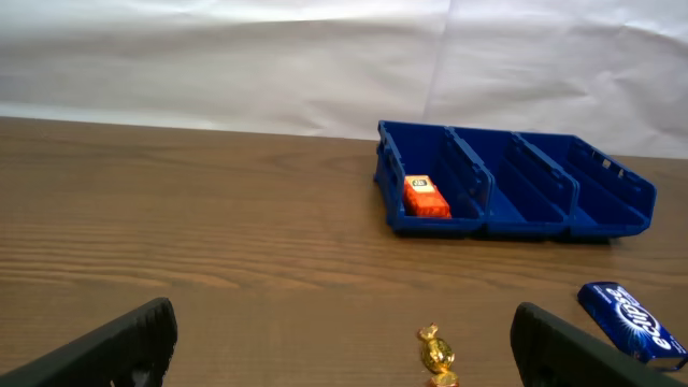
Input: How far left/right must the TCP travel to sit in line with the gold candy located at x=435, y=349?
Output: From here, 7.0 cm to the right.
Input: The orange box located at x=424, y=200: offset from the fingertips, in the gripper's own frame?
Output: It's 7.8 cm to the right, 10.3 cm down and 27.5 cm forward.
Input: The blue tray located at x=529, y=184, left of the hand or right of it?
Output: Right, judging by the image.
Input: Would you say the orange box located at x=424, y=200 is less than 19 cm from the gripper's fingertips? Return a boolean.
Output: false
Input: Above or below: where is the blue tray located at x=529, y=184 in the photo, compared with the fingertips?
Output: The blue tray located at x=529, y=184 appears above the fingertips in the photo.
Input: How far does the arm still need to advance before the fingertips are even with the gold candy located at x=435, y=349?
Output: Roughly 12.2 cm.
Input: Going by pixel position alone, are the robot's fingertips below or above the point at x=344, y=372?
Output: In the 2D image, the robot's fingertips are above the point at x=344, y=372.
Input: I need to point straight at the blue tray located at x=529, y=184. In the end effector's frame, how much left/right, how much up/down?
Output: The in-plane displacement from the gripper axis to the blue tray located at x=529, y=184 amounts to 22.4 cm to the right and 11.2 cm down.
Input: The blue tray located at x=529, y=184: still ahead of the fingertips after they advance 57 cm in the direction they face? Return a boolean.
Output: false
